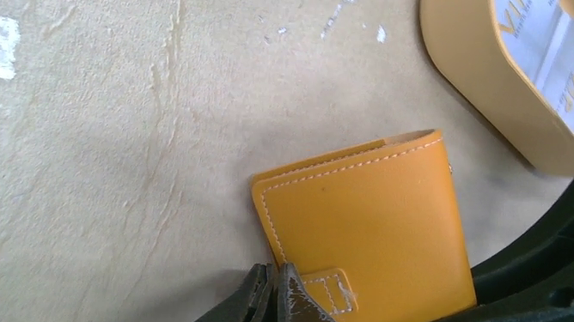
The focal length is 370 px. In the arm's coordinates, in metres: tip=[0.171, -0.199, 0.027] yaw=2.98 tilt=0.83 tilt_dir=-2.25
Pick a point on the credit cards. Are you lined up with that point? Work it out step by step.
Credit cards: pixel (557, 60)
Where the gripper would land, going straight down: (258, 261)
Error right in the picture ≈ 0.197 m
Error up in the picture ≈ 0.108 m
Picture right, in the arm's axes = (cos(yaw), sin(yaw)) = (cos(2.98), sin(2.98)) = (-0.987, 0.161)
Picture up, in the arm's axes = (-sin(yaw), cos(yaw)) = (-0.161, -0.987)
Move = error right * picture right + error up * picture up = 0.197 * (-0.987, 0.161) + 0.108 * (-0.161, -0.987) = (-0.212, -0.075) m
Goal = tip + move = (0.171, -0.199) + (-0.212, -0.075) = (-0.041, -0.274) m
Length of the move = sqrt((-0.212)^2 + (-0.075)^2) = 0.225 m
Lined up (within 0.02 m)? 0.225 >= 0.02, so no
